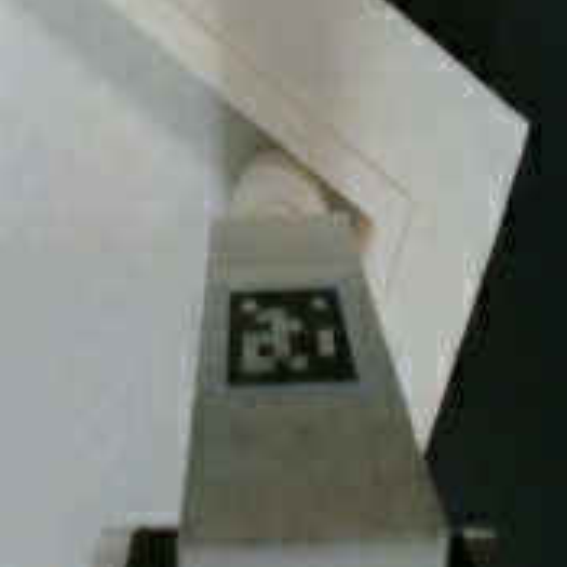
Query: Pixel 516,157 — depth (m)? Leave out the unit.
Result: 0.127
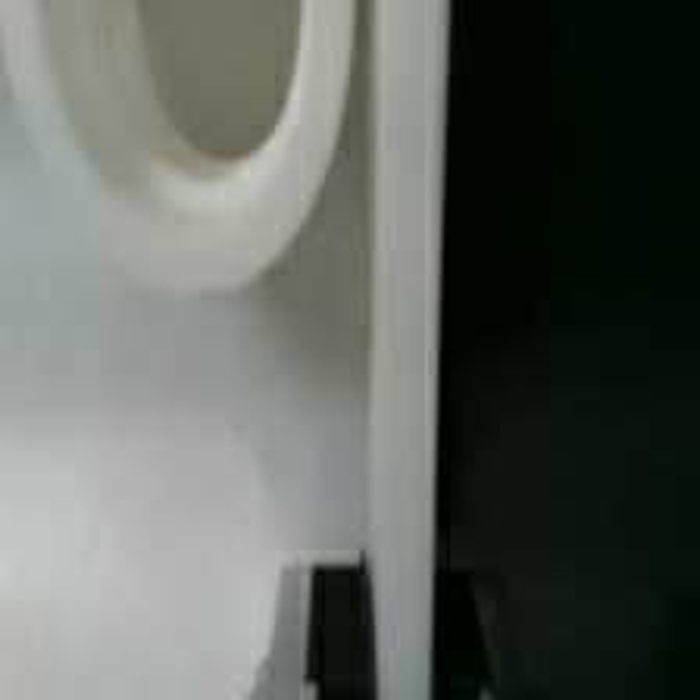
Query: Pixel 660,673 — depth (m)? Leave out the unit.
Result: 0.110
